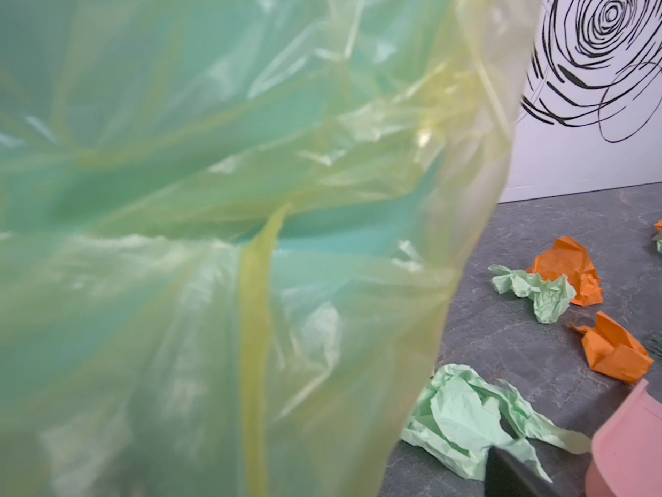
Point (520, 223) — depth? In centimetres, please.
51.6 cm.
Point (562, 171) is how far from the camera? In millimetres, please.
635 mm.
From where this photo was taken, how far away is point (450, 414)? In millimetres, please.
232 mm.
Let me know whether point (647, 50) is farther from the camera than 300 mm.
Yes.
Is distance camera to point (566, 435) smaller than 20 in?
Yes.
